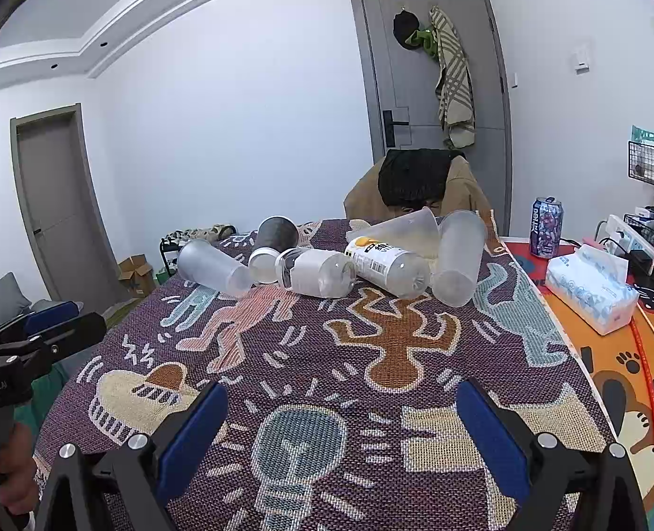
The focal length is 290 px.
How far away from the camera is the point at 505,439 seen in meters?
0.064

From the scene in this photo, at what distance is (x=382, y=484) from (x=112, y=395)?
13.23 inches

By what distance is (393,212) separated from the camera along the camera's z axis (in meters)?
1.106

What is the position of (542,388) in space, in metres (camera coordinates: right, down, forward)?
(0.207, 0.112, 0.202)

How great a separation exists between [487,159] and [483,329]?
1666 mm

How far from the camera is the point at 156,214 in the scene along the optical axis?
84.55 inches

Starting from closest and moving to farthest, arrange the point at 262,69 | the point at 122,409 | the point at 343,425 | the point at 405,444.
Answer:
the point at 405,444 → the point at 343,425 → the point at 122,409 → the point at 262,69

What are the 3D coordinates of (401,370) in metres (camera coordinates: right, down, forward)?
(0.075, 0.104, 0.270)

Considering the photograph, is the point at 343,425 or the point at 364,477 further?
the point at 343,425

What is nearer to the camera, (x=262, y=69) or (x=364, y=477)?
(x=364, y=477)

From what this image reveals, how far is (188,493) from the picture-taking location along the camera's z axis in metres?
0.163

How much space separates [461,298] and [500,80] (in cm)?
179.9

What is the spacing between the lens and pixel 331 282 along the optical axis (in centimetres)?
39.9

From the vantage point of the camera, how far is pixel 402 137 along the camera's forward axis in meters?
1.619

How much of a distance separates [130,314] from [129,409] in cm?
22.1

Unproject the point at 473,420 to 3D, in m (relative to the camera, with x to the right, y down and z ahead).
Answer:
(0.055, 0.058, 0.088)

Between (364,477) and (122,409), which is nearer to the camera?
(364,477)

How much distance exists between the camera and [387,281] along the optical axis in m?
0.377

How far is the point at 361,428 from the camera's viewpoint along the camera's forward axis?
0.706 ft

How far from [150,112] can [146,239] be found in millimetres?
1127

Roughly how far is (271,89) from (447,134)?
1132mm

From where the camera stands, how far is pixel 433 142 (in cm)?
158.5

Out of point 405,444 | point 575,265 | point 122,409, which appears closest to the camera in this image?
point 405,444
